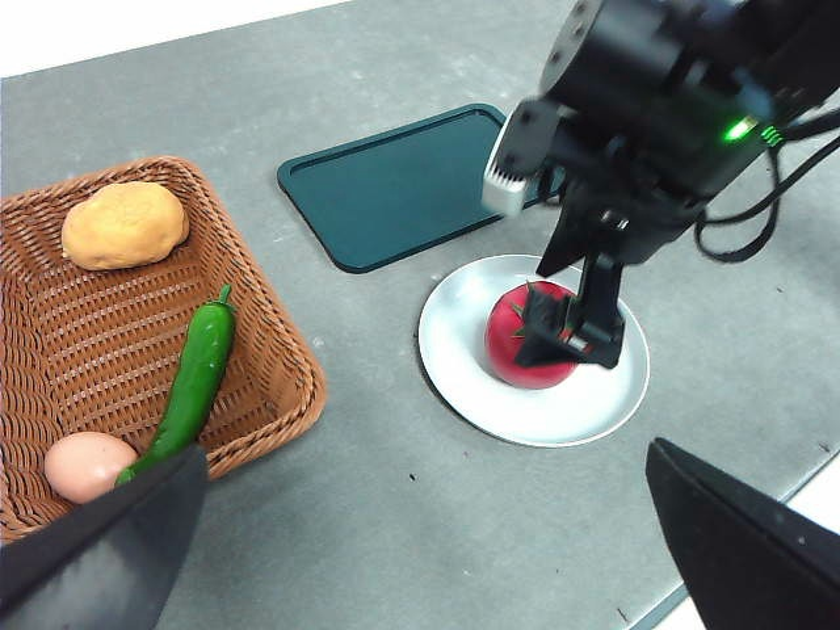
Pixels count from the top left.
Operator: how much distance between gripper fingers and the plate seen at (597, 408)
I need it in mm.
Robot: About 364 mm
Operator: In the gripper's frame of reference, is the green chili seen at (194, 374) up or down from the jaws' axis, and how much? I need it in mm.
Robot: 112 mm down
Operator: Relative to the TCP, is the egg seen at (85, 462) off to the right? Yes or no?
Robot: No
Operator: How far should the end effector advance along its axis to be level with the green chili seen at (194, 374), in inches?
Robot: About 10.5 in
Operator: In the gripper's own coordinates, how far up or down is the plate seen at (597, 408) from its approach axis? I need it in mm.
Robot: 158 mm down
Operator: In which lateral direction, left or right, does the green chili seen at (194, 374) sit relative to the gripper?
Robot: Left
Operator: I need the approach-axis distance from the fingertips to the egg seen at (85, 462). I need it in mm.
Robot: About 202 mm
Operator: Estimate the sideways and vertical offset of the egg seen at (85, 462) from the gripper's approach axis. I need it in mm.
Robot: 208 mm left / 139 mm down
